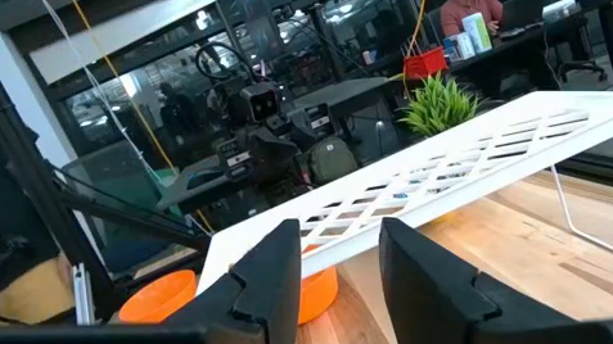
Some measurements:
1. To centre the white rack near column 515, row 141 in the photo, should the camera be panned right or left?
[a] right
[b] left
a
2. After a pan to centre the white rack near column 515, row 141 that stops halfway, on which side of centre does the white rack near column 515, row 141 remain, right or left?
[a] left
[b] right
b
